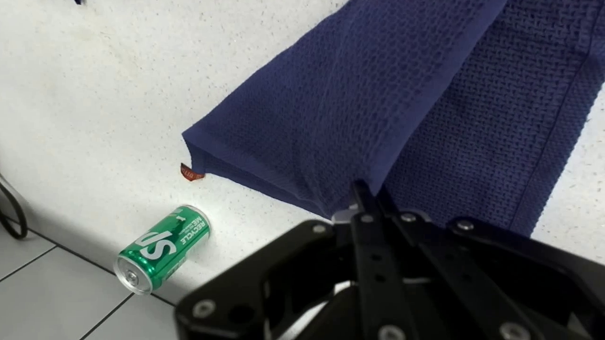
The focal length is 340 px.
Input: What's the distance to the counter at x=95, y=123 from the camera position?
A) 456 mm B) 319 mm C) 224 mm
Output: A
Input: Is the green can's width under 120 mm?
A) Yes B) No
Output: A
Input: please estimate depth for the green can
A) 260 mm B) 384 mm
Output: B
